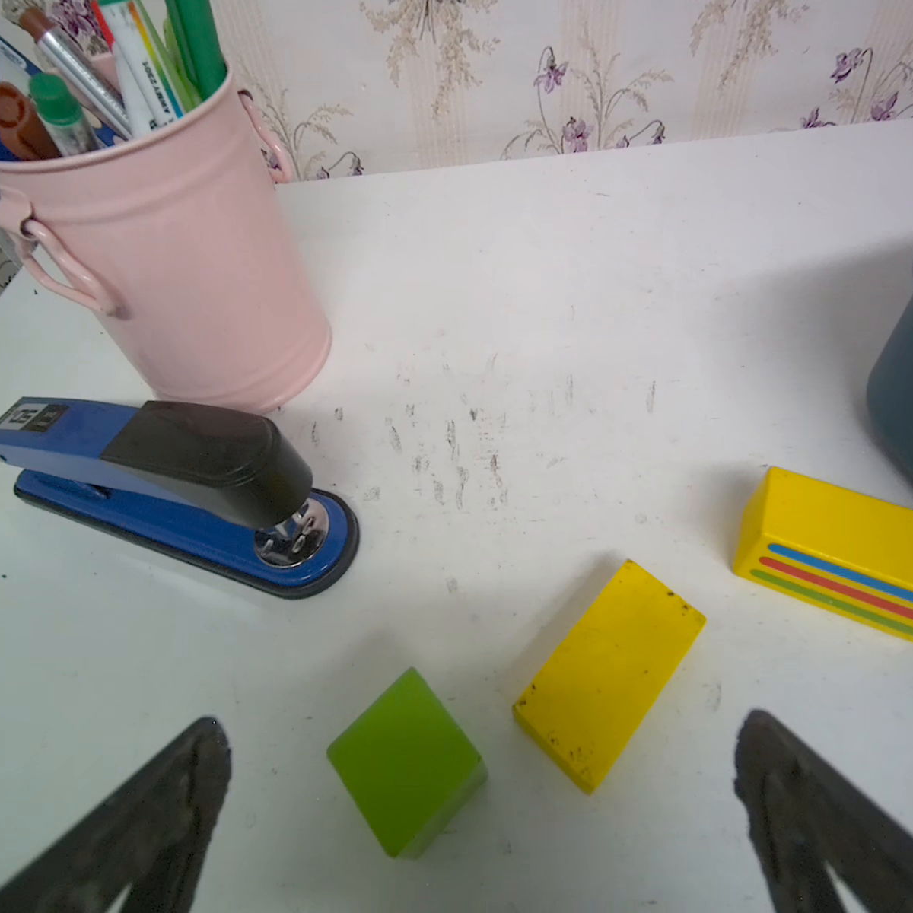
What's the distance between the gripper's fingertips and the stapler at pixel (185,477)?
a: 21 cm
b: 11 cm
Answer: b
